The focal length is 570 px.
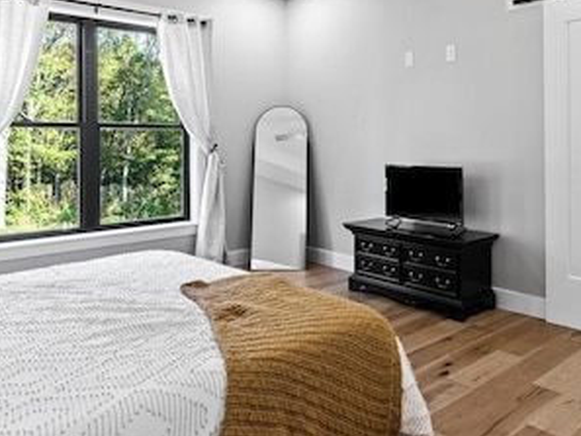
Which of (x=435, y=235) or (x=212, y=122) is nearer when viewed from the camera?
(x=435, y=235)

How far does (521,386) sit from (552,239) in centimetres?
118

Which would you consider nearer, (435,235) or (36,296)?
(36,296)

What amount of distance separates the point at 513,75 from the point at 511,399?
2.16 metres

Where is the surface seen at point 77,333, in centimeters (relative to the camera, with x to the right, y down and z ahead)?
(-72, 38, 209)

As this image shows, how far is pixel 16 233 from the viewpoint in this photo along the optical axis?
432 centimetres

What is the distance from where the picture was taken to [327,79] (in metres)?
5.09

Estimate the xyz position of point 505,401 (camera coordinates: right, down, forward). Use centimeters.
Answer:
(99, 82, 263)

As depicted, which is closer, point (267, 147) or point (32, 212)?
point (32, 212)

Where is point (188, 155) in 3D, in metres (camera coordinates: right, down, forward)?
(-0.89, -0.58, 5.11)

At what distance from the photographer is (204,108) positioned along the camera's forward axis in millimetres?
4866

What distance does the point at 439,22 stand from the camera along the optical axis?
4123mm

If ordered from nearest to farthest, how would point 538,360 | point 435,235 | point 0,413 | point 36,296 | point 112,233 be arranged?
1. point 0,413
2. point 36,296
3. point 538,360
4. point 435,235
5. point 112,233

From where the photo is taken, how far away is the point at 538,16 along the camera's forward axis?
3513mm

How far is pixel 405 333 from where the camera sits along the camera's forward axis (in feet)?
11.7

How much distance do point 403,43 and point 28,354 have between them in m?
3.56

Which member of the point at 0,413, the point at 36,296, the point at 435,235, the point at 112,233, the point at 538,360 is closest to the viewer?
the point at 0,413

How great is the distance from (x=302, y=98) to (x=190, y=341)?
376cm

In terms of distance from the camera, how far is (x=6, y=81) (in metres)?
3.93

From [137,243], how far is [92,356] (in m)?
2.93

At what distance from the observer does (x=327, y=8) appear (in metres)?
4.99

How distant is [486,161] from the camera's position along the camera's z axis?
13.0 feet

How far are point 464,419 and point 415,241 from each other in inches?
64.5
